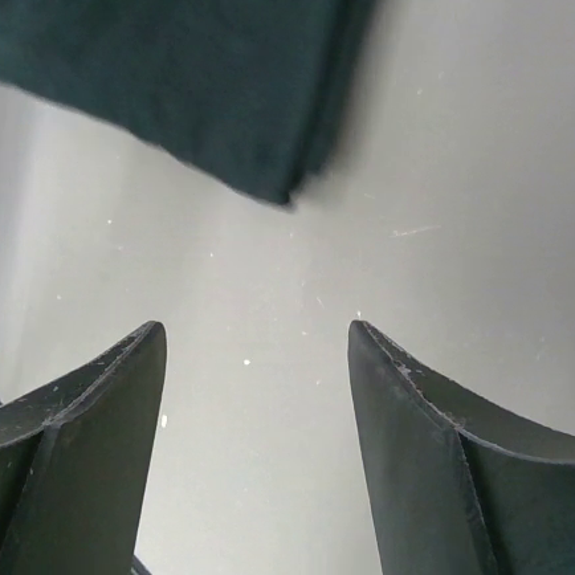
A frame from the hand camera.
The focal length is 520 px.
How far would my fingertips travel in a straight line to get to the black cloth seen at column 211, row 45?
0.185 m from the fingertips.

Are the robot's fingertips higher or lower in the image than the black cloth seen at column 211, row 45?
The robot's fingertips are lower in the image.

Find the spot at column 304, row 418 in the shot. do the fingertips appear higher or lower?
In the shot, the fingertips appear higher than the spot at column 304, row 418.

